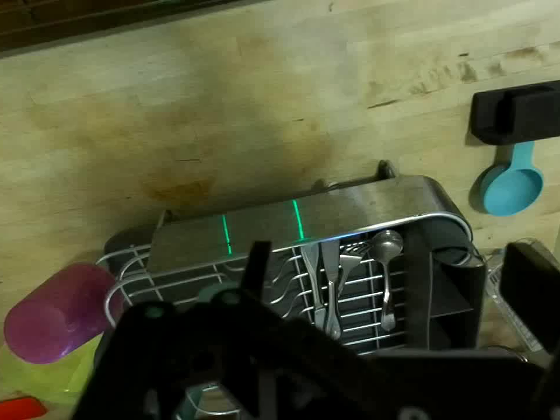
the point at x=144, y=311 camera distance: 10.7 centimetres
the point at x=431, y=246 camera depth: 36.1 centimetres
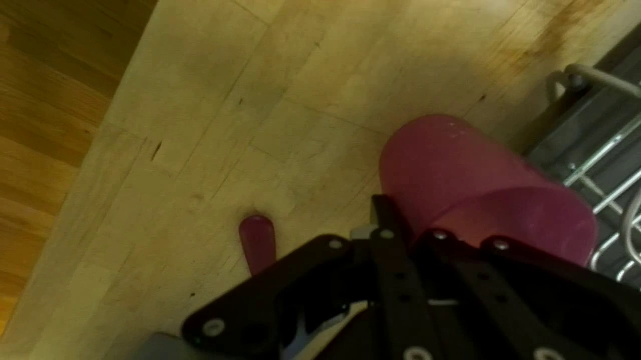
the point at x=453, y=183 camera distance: 14.3 centimetres
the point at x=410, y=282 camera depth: 9.5 centimetres
